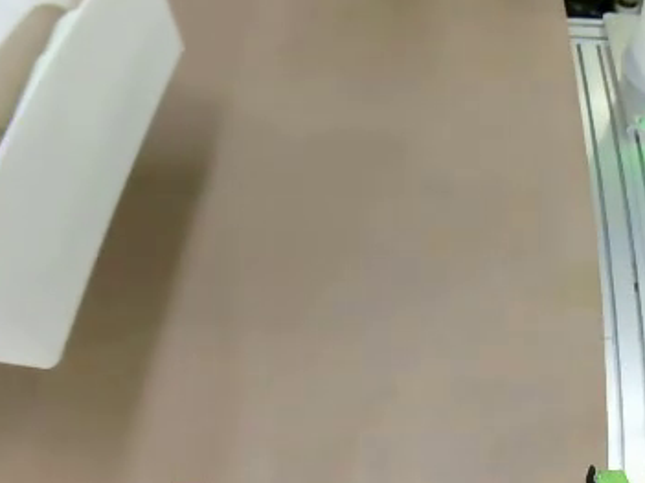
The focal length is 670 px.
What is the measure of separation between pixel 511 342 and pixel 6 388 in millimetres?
483

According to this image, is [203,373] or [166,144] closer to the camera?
[203,373]

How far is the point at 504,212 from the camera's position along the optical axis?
614mm

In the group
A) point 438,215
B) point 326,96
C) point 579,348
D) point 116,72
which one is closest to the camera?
point 116,72

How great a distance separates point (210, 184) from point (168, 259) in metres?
0.10

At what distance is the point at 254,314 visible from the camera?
600mm

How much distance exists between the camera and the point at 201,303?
0.62 metres

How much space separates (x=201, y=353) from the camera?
58.8 centimetres

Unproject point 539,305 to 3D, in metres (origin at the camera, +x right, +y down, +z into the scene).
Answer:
(0.188, 0.054, 0.556)

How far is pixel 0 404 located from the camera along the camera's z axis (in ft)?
1.95

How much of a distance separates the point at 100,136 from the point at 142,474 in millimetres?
284

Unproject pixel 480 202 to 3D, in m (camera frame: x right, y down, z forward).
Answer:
(0.150, -0.038, 0.624)

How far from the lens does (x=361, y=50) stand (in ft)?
2.52

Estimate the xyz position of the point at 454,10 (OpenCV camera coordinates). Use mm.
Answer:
(162, -289, 785)

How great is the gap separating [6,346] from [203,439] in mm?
216

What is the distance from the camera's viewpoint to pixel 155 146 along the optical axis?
74.3 centimetres

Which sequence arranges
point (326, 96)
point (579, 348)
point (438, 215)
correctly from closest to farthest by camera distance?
point (579, 348) → point (438, 215) → point (326, 96)

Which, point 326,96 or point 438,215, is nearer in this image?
point 438,215

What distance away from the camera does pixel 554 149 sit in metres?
0.65

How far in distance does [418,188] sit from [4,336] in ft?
1.35

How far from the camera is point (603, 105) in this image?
851 mm

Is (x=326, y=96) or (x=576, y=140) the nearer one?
(x=576, y=140)

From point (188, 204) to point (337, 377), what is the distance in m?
0.25
